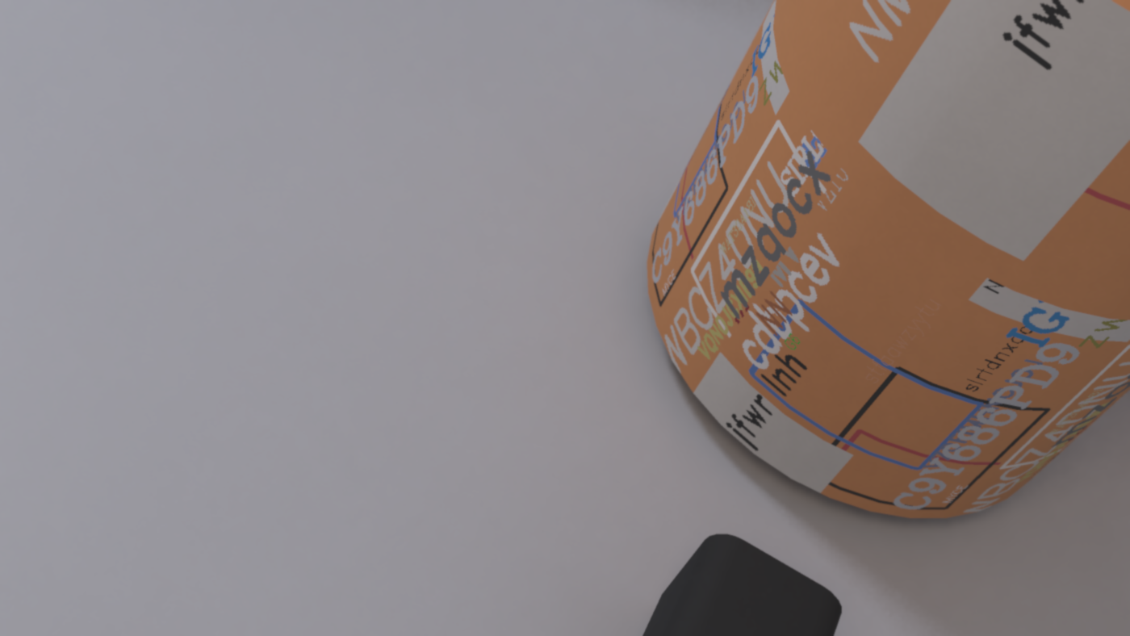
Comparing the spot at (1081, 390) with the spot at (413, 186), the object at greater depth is the spot at (413, 186).
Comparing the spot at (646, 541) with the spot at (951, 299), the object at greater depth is the spot at (646, 541).
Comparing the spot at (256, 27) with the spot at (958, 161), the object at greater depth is the spot at (256, 27).
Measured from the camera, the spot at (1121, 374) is 202 mm away.
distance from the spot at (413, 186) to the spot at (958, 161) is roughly 112 mm
